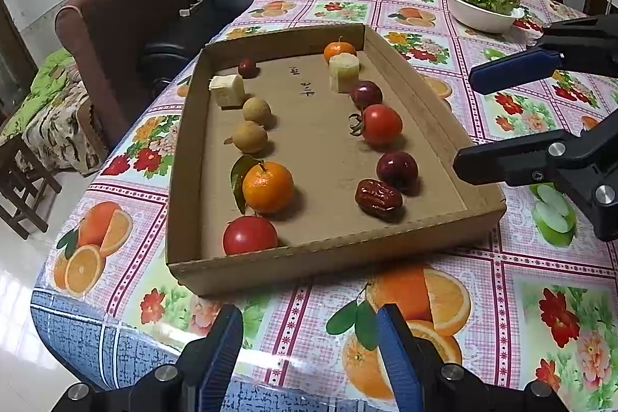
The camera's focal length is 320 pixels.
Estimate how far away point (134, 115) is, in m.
1.25
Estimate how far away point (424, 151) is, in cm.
24.3
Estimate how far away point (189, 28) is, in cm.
114.5
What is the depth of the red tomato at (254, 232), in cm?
18.4
